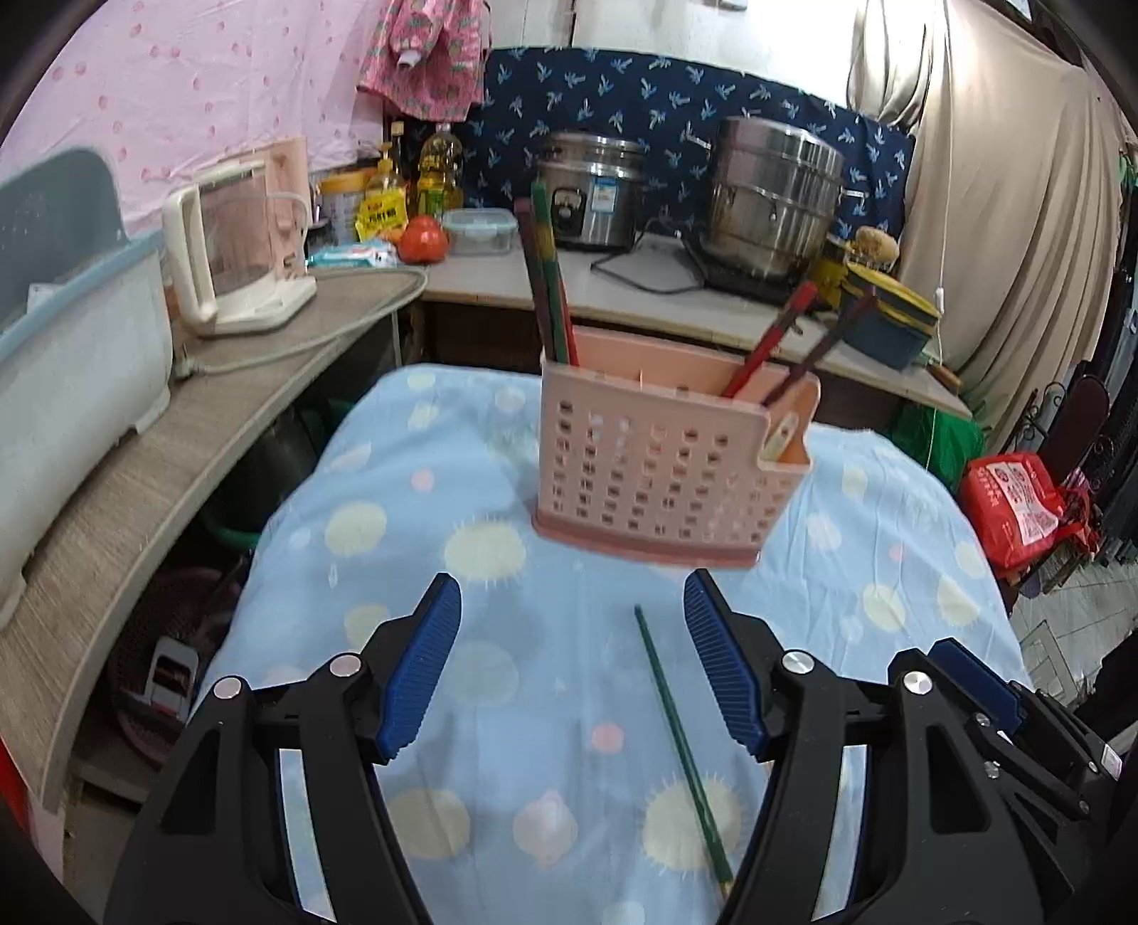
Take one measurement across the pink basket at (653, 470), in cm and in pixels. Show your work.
Physical size ≈ 16.1 cm
Edge pixels: (653, 561), (689, 346)
Apparent size = √((689 − 653)² + (561 − 346)²) = 218 px
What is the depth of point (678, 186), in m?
0.983
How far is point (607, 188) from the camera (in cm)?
75.9
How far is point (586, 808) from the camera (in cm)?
18.7
